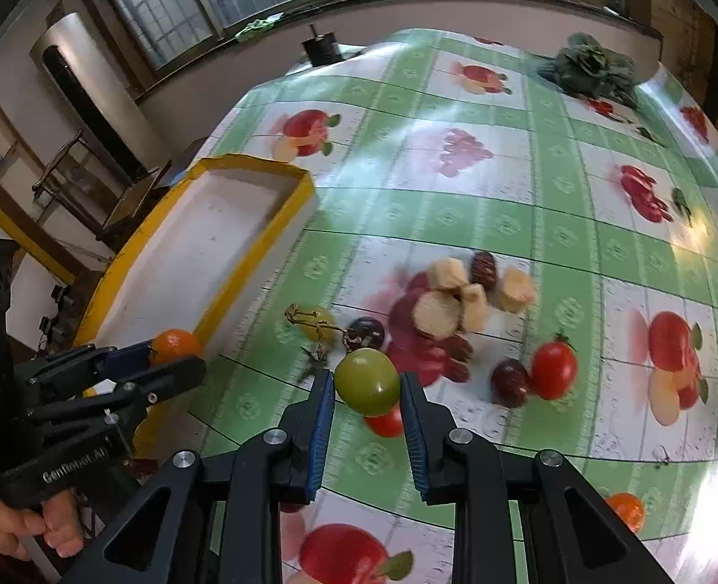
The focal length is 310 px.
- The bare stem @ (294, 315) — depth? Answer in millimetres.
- 225 mm.
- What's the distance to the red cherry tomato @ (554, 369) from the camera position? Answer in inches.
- 5.6 in.
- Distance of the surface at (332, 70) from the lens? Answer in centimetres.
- 36.1 cm.
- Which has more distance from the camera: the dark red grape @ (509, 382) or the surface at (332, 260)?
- The surface at (332, 260).
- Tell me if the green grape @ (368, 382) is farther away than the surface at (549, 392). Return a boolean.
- False
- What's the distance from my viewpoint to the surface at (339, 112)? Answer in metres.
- 0.340 m.
